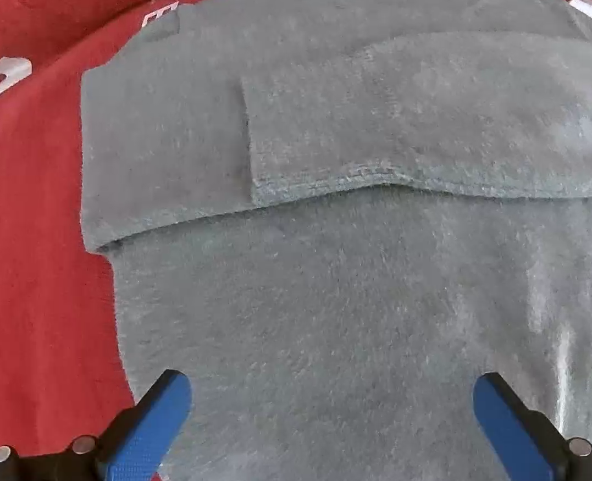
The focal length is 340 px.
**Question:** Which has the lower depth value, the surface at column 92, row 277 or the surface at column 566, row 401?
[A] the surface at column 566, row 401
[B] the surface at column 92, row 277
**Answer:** [A] the surface at column 566, row 401

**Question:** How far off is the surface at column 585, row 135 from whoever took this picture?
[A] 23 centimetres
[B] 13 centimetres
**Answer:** [B] 13 centimetres

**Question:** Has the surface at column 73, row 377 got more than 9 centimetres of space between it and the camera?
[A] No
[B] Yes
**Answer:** [B] Yes

